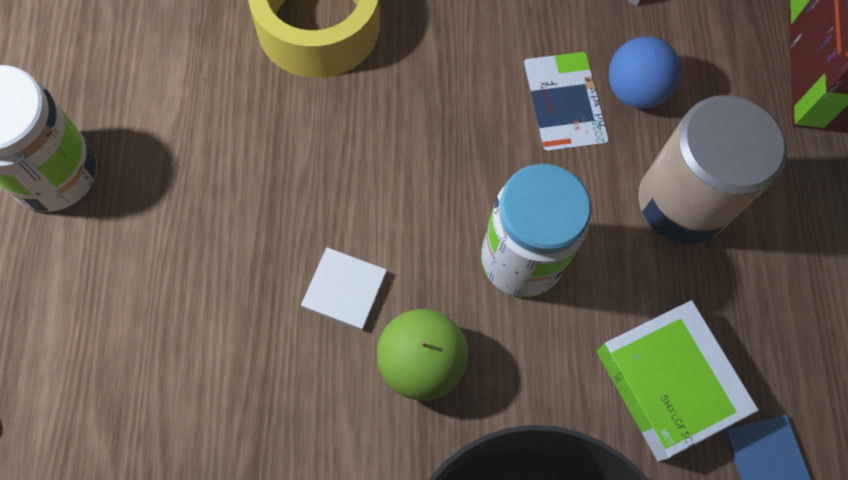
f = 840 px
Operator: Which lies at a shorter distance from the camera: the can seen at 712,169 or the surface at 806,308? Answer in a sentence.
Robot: In the comparison between the can seen at 712,169 and the surface at 806,308, the closer to the camera is the can seen at 712,169.
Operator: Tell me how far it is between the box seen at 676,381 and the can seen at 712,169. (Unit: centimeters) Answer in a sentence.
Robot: The can seen at 712,169 lies at a distance from the box seen at 676,381 of about 15.1 centimeters.
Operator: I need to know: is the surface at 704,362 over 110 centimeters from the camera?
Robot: nope
